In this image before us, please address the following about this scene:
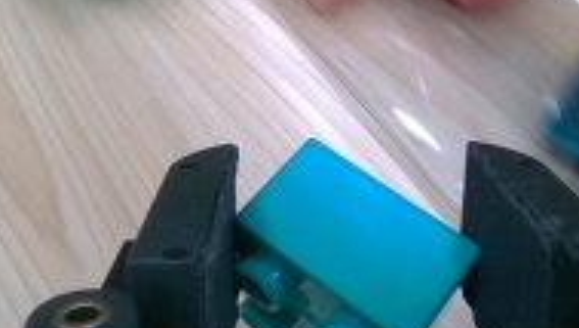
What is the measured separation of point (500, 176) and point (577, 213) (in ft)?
0.039

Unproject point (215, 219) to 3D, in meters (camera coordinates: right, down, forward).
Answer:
(-0.009, 0.007, 0.081)

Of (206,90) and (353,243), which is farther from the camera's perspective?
(206,90)

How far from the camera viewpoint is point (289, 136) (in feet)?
0.591

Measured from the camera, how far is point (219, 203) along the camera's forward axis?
86mm

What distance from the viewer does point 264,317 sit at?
95mm

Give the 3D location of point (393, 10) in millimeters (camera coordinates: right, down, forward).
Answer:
(33, -48, 208)

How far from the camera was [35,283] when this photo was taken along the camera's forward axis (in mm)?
152

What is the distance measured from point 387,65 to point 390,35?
12 millimetres

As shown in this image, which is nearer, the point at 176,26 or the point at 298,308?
the point at 298,308

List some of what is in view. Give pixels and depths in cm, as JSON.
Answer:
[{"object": "cyan brick", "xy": [353, 243], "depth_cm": 9.2}]

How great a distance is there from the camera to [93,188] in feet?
0.547

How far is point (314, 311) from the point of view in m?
0.095

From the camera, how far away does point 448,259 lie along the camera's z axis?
0.091 metres

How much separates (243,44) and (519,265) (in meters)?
0.132

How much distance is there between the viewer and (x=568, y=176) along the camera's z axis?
180 mm

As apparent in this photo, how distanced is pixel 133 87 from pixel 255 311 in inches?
4.15
